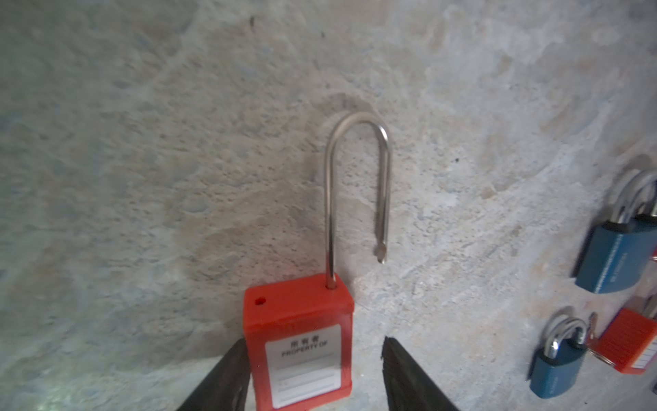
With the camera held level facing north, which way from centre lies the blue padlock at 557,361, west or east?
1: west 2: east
2
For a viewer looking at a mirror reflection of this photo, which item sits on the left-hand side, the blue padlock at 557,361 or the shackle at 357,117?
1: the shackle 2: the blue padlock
2
